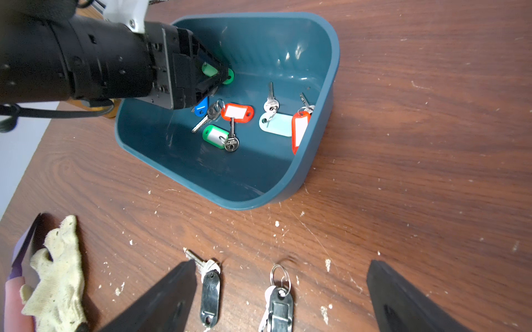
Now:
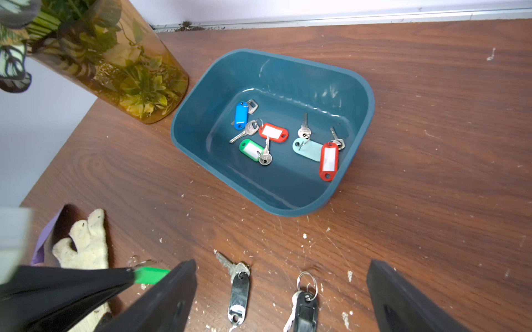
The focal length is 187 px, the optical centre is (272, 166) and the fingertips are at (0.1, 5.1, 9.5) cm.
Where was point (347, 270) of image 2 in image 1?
[324, 258]
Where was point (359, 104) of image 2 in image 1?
[325, 56]
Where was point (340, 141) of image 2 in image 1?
[312, 108]
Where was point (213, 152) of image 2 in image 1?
[175, 147]
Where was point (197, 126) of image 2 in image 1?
[151, 120]
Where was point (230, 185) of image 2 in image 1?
[184, 184]
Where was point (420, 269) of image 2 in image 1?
[408, 251]
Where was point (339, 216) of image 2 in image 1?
[314, 197]
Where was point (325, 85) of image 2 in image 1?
[288, 42]
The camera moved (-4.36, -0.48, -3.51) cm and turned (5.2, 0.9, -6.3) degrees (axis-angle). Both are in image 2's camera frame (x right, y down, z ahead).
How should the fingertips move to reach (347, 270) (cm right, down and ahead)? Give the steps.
Match in image 1: (324, 258)
Lens distortion: small
Without the rotation = (324, 258) rotated by (-5.2, -0.9, 6.3) degrees = (312, 285)
Disparity in x = 312 - 347 = -35 px
Pixels from centre = 312 - 272 = 40 px
Depth = (focal length * move right - pixels from centre * move ahead) / disparity = (187 * (-4.36) - 40 * (-3.51)) / (-35) = (-815.32 - (-140.4)) / (-35) = -674.92 / (-35) = 19.3 cm
Right of the camera ≈ 7.7 cm
Down from the camera ≈ 10.0 cm
From the fingertips = (right, down, depth) - fingertips = (7.7, 10.0, 19.3) - (0.1, 5.1, 9.5) = (7.6, 4.9, 9.8) cm
Is that point where the fingertips would close? no
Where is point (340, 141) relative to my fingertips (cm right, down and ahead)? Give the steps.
Match in image 1: (312, 108)
Lens distortion: small
Without the rotation = (312, 108) rotated by (-5.2, -0.9, 6.3) degrees = (313, 131)
Disparity in x = 313 - 340 = -27 px
Pixels from centre = 313 - 272 = 41 px
Depth = (focal length * move right - pixels from centre * move ahead) / disparity = (187 * (-4.36) - 41 * (-3.51)) / (-27) = (-815.32 - (-143.91)) / (-27) = -671.41 / (-27) = 24.9 cm
Right of the camera ≈ 9.1 cm
Down from the camera ≈ -3.0 cm
From the fingertips = (right, down, depth) - fingertips = (9.1, -3.0, 24.9) - (0.1, 5.1, 9.5) = (9.0, -8.1, 15.4) cm
Is that point where the fingertips would close? no
